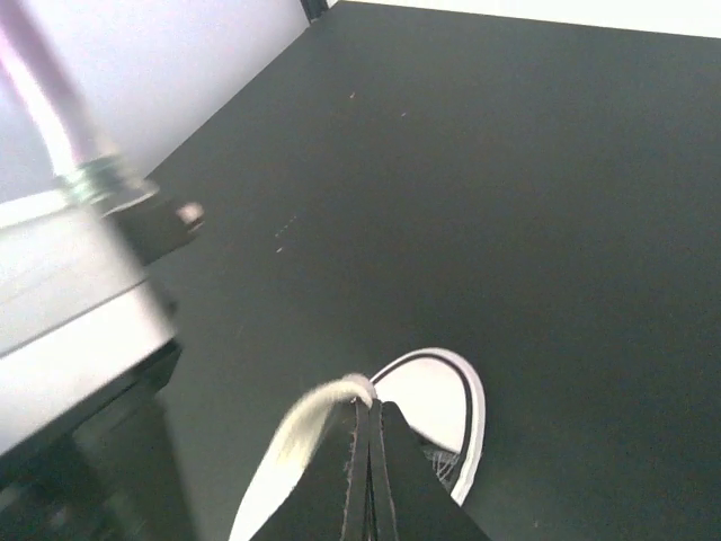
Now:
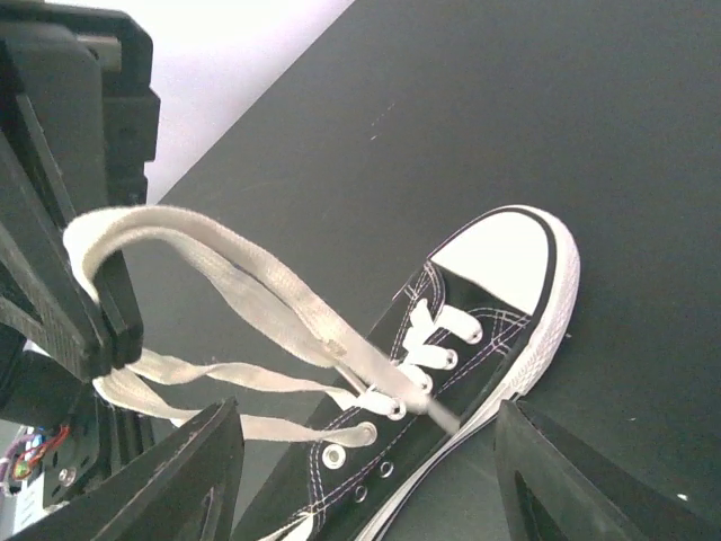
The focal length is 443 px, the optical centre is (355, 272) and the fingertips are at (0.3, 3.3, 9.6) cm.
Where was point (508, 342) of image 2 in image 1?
[445, 477]
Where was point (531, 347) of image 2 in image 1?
[462, 478]
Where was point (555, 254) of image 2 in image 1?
[471, 401]
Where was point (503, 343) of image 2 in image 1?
[442, 479]
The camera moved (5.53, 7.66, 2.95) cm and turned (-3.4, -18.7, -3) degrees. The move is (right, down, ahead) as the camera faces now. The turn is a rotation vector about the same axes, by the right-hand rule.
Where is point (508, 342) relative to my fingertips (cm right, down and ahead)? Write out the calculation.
Same point in image 1: (445, 477)
Lens distortion: small
Corrected for the turn = (445, 477) rotated by (3.4, 18.7, 3) degrees = (595, 478)
Parallax in y = 478 - 342 = 136 px
Pixels from centre = 478 - 272 = 206 px
Depth = (focal length * move down - pixels from centre * move ahead) / parallax = (443 * 7.66 - 206 * 2.95) / 136 = (3393.38 - 607.7) / 136 = 2785.68 / 136 = 20.5 cm
Right of the camera = (x - centre x) * depth / focal length = (508 - 355) * 20.5 / 443 = 7.1 cm
Down from the camera = (y - centre y) * depth / focal length = (342 - 272) * 20.5 / 443 = 3.2 cm
From the fingertips = (right, down, depth) - fingertips = (7.1, 3.2, 20.5) - (0.3, 3.3, 9.6) = (6.8, -0.1, 10.9) cm
Would closing now pinch that exact spot? no
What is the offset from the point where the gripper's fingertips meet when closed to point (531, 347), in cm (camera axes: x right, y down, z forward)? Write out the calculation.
Same point in image 1: (462, 478)
Lens distortion: small
Corrected for the turn = (462, 478) rotated by (3.4, 18.7, 3) degrees = (616, 483)
Parallax in y = 483 - 347 = 136 px
Pixels from centre = 483 - 272 = 211 px
Depth = (focal length * move down - pixels from centre * move ahead) / parallax = (443 * 7.66 - 211 * 2.95) / 136 = (3393.38 - 622.45) / 136 = 2770.93 / 136 = 20.4 cm
Right of the camera = (x - centre x) * depth / focal length = (531 - 355) * 20.4 / 443 = 8.1 cm
Down from the camera = (y - centre y) * depth / focal length = (347 - 272) * 20.4 / 443 = 3.5 cm
From the fingertips = (right, down, depth) - fingertips = (8.1, 3.5, 20.4) - (0.3, 3.3, 9.6) = (7.8, 0.2, 10.8) cm
Would closing now pinch that exact spot? no
